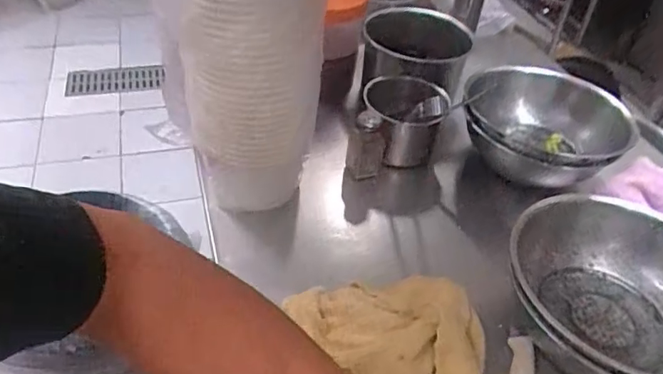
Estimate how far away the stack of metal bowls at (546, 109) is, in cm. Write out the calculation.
Endpoints: (466, 126), (637, 126)
Real size ≈ 24.2 cm
Size in the image = 637 - 466 = 171 px
Focal length ≈ 540 px
Distance from the camera = focal length × real size / size in the image = 540 × 24.2 / 171 = 76.4 cm
